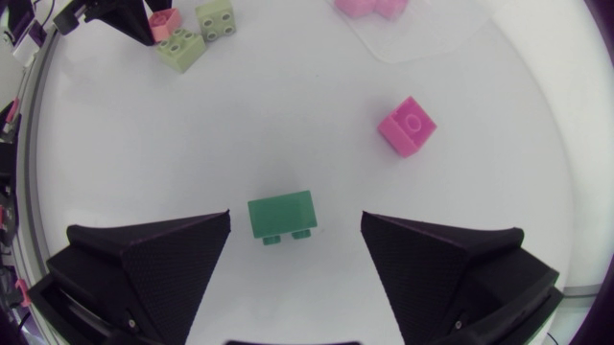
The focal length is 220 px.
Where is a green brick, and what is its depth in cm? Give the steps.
Pixel: (283, 215)
Opposite edges: (251, 224), (314, 212)
Size in the image = sqrt((314 - 251)^2 + (224 - 212)^2) = 64 px
Real size ≈ 3.1 cm
Depth = focal length * real size / size in the image = 220 * 3.1 / 64 = 10.7 cm
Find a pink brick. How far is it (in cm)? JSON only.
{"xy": [407, 126], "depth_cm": 13.6}
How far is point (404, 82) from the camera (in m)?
0.172
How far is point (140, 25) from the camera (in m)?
0.124
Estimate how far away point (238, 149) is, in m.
0.142
